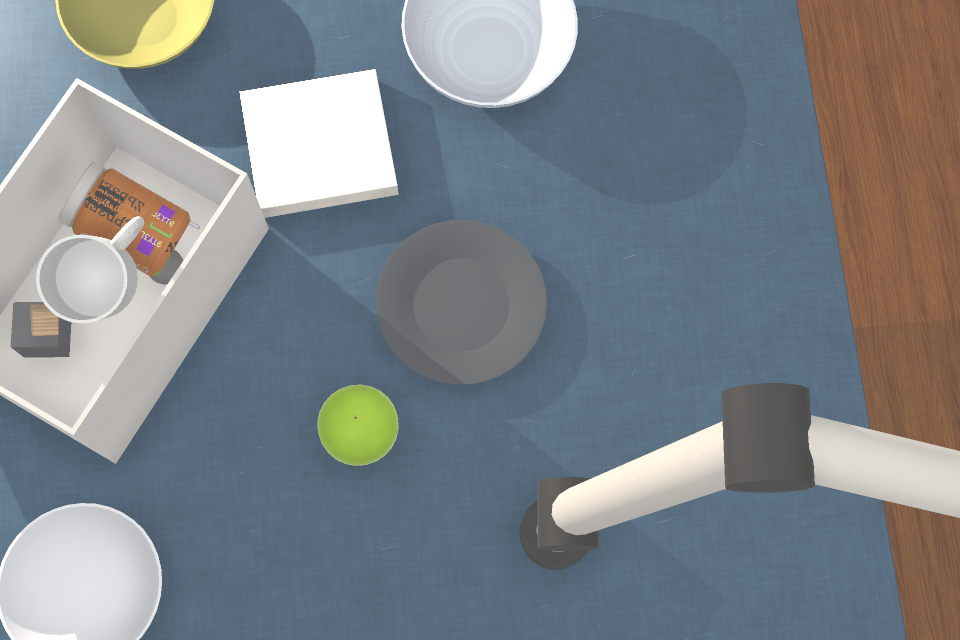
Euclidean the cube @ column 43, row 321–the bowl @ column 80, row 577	26 centimeters
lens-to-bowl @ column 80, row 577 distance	142 centimeters
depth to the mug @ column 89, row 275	139 centimeters
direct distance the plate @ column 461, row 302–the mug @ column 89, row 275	39 centimeters
